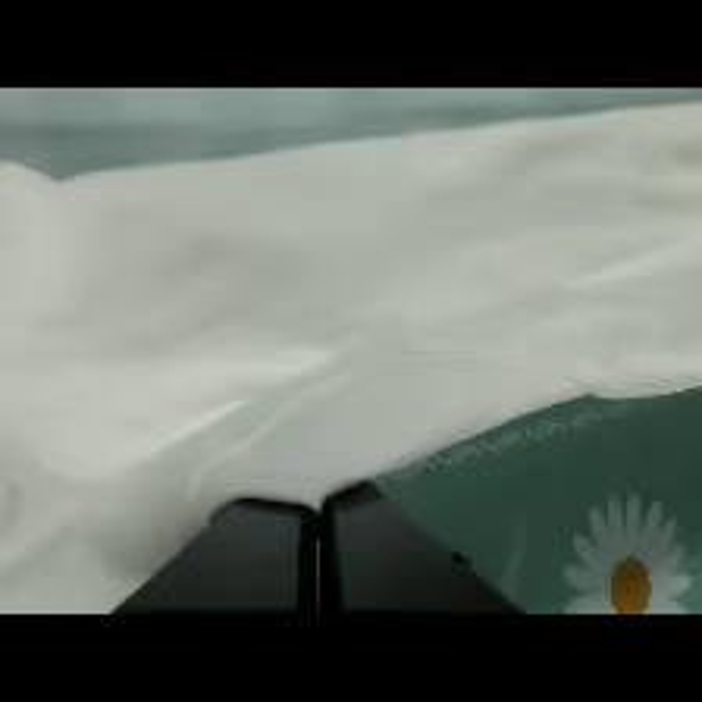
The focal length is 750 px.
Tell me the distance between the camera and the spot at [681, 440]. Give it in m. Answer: 0.523
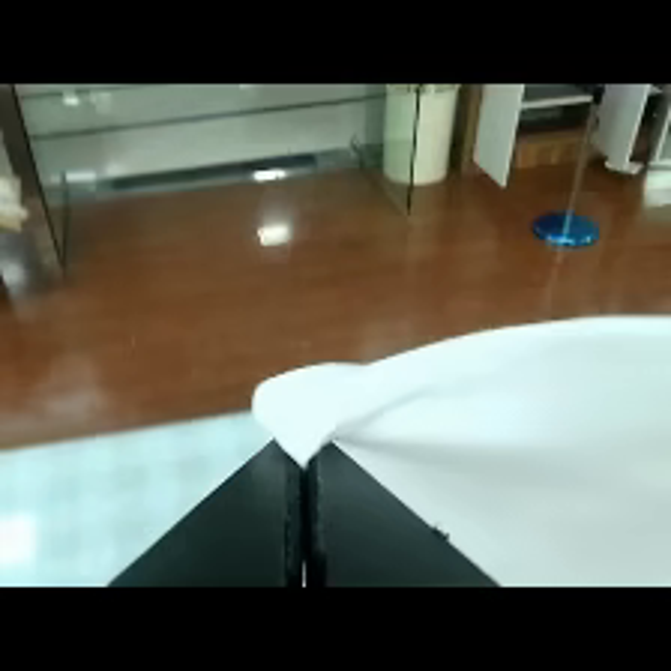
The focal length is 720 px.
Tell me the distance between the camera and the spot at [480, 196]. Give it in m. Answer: 2.634
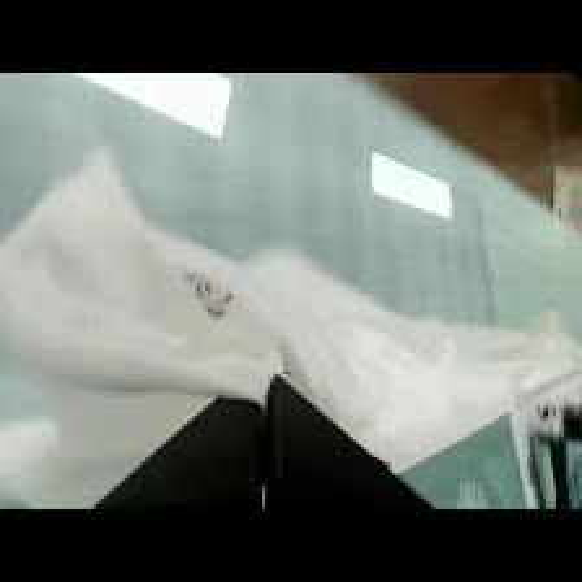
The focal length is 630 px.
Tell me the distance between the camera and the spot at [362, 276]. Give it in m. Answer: 0.661
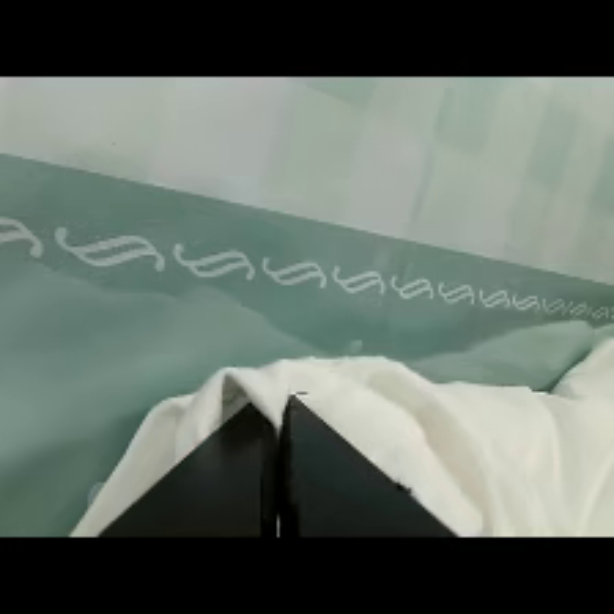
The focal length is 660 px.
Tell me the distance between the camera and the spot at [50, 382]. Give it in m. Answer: 0.170
